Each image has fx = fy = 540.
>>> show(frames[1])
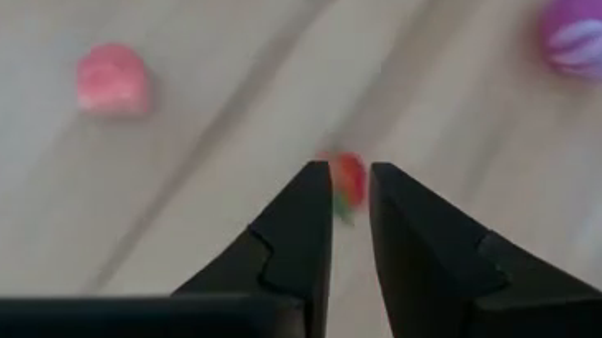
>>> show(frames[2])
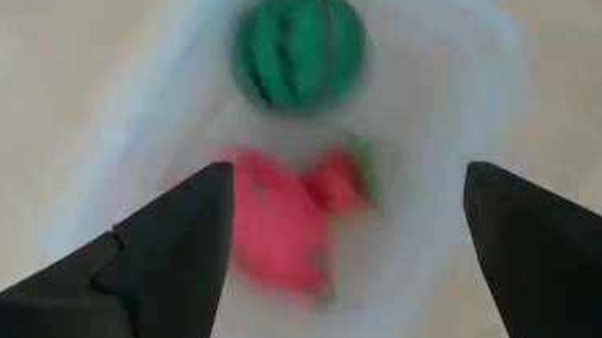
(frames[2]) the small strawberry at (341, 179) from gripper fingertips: 13 centimetres
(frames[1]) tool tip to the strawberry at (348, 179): 12 centimetres
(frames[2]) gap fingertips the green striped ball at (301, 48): 11 centimetres
